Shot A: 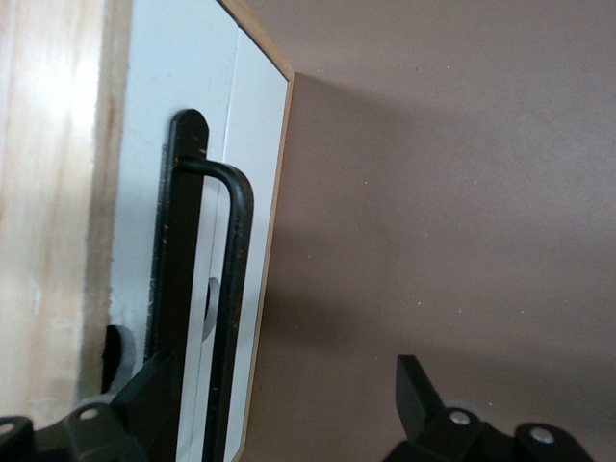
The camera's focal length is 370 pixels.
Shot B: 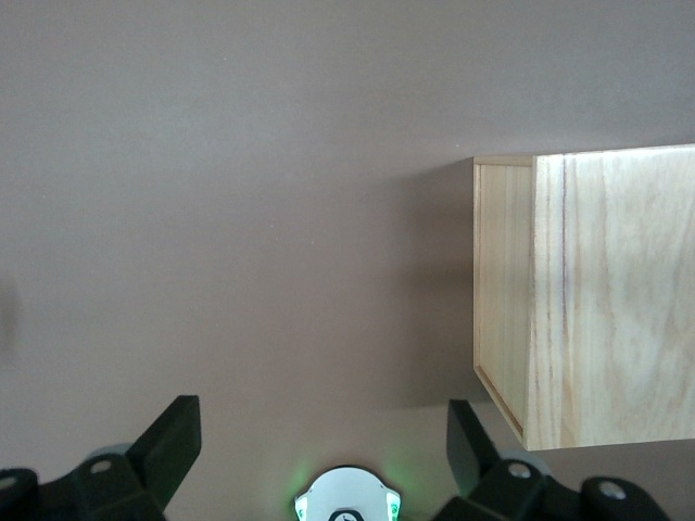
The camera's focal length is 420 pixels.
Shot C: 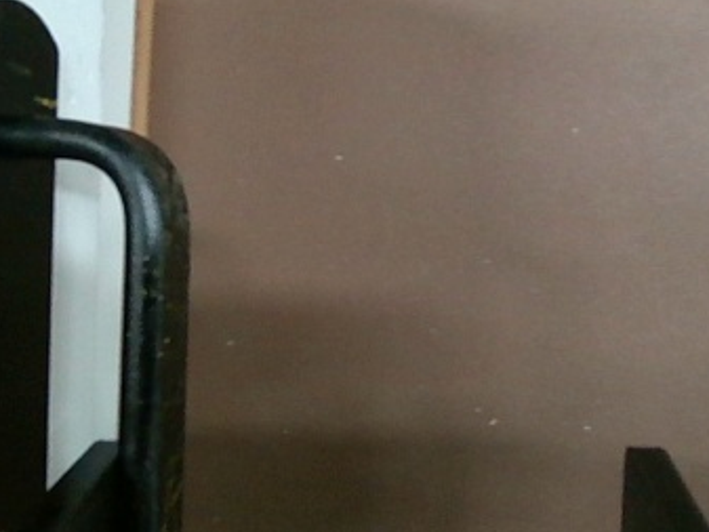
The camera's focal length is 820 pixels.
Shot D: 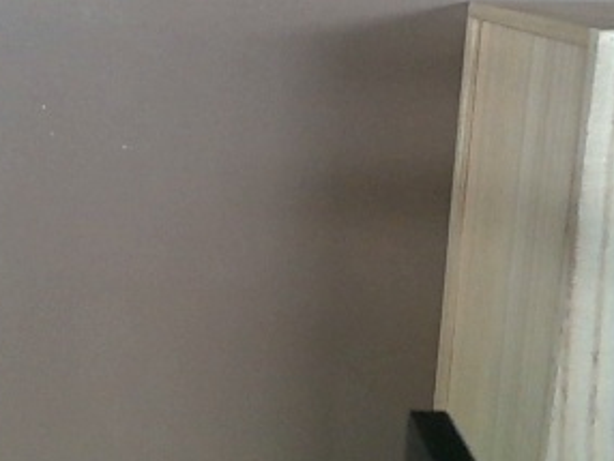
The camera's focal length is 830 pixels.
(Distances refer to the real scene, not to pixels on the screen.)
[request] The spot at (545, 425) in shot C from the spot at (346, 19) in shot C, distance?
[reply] About 15.9 cm
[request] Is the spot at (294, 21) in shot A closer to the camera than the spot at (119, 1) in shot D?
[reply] Yes
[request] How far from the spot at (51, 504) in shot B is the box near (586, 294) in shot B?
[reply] About 48.1 cm
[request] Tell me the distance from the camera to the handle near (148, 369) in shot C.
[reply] About 14.4 cm
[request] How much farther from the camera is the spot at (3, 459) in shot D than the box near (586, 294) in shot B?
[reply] 22.7 cm
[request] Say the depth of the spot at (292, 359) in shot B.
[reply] About 69.3 cm
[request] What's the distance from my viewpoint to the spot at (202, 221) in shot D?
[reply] About 63.3 cm
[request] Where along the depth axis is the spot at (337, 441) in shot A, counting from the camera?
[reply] About 33.0 cm
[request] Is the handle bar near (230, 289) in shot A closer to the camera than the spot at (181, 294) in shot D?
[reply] Yes
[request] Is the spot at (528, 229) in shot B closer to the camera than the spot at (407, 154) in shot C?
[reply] No
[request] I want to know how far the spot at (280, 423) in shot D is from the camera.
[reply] About 69.5 cm
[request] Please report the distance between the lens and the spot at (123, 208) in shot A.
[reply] About 13.1 cm
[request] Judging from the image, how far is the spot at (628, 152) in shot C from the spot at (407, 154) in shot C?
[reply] About 7.7 cm
